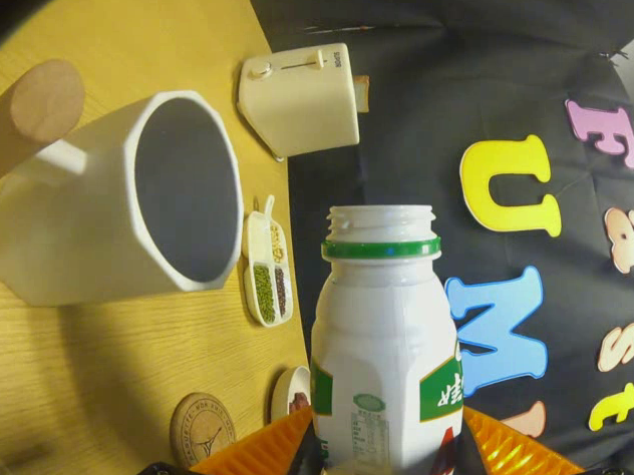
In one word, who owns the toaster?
Unknown

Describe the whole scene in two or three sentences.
A white bottle with green markings is in front of the camera, near orange gripper fingers. A wooden-looking surface holds a white vessel with a wooden handle, a cream toaster, a divided dish of beans or grains and a round cork coaster. Colourful letters are fixed to a black backdrop.

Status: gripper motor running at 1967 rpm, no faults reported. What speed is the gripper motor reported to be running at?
The gripper motor is reported to be running at 1967 rpm.

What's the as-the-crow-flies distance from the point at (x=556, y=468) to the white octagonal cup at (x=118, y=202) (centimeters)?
17.6

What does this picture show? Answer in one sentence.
It shows a sideways view of kitchen items on a wooden-looking surface, with a bottle close to the camera and coloured letters on a black backdrop.

